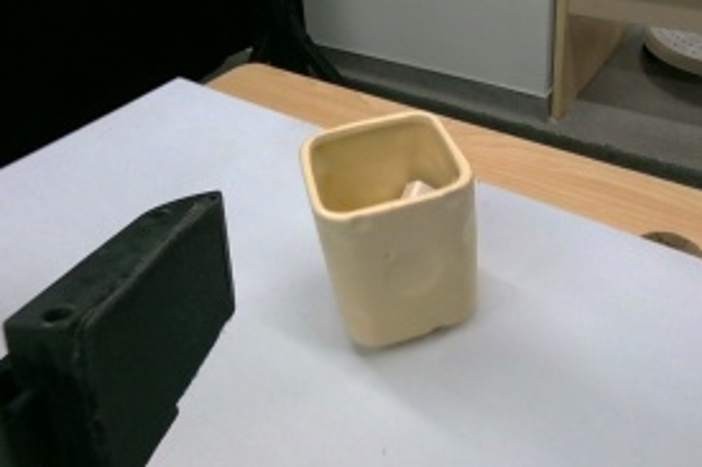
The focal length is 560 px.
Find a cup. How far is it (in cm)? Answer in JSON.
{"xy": [391, 236], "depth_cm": 26.7}
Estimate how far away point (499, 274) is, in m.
0.364
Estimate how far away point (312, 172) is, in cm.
29.1
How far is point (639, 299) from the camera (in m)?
0.338
